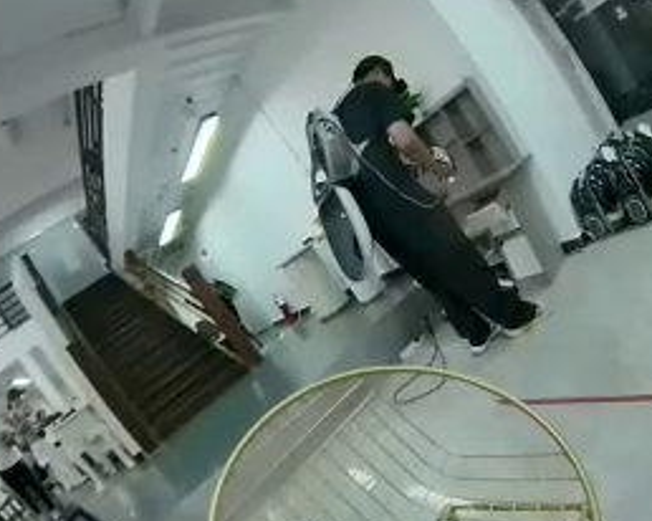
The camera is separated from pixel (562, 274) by 2.048 m.
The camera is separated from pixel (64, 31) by 1.880 m.
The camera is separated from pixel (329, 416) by 2.101 m.
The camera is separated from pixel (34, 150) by 6.488 m.
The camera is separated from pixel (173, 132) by 3.888 m.
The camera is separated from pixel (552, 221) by 2.242 m.
